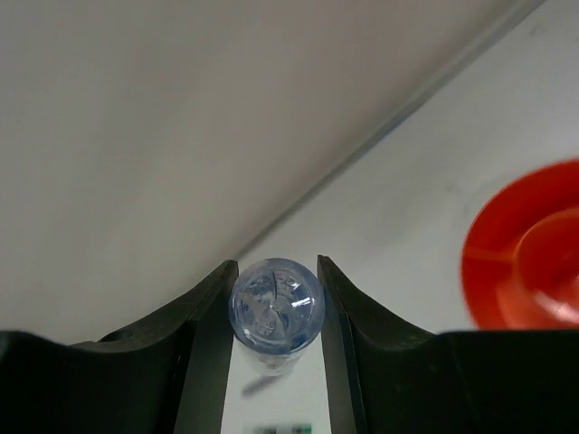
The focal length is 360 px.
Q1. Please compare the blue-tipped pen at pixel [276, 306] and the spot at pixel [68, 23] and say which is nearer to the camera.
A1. the blue-tipped pen at pixel [276, 306]

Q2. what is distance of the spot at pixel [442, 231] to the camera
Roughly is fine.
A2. 15 in

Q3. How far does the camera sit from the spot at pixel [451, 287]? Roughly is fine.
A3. 14 in

